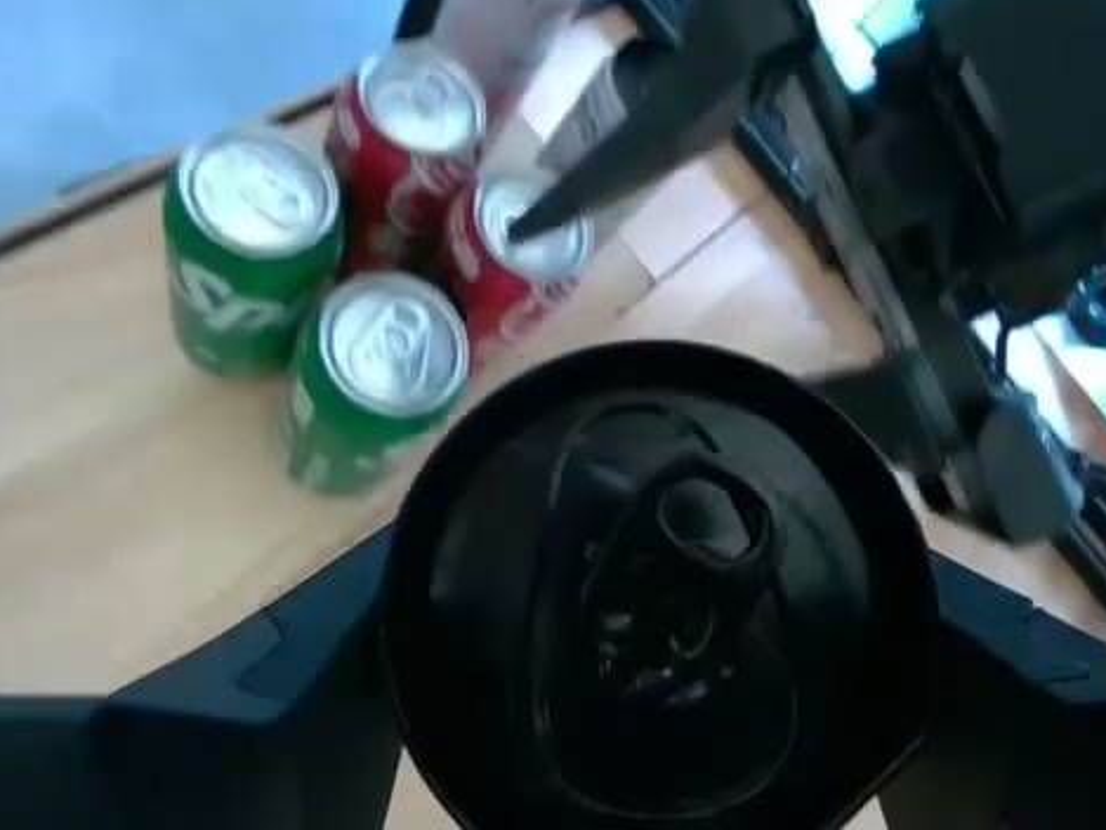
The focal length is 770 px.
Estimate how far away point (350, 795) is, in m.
0.071
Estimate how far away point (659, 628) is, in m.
0.075
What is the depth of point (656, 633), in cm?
7.5
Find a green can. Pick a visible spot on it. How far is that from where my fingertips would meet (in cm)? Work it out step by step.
Where the fingertips would meet: at (601, 547), depth ≈ 11.0 cm
Green can: at (253, 229), depth ≈ 26.9 cm
Ahead = object depth - fingertip depth = 26.9 - 11.0 = 15.9 cm
Right of the fingertips ≈ -10.8 cm
Down from the fingertips ≈ -8.4 cm
Distance = sqrt(ahead^2 + right^2 + down^2) = sqrt(15.9^2 + (-10.8)^2 + (-8.4)^2) = 21.0 cm
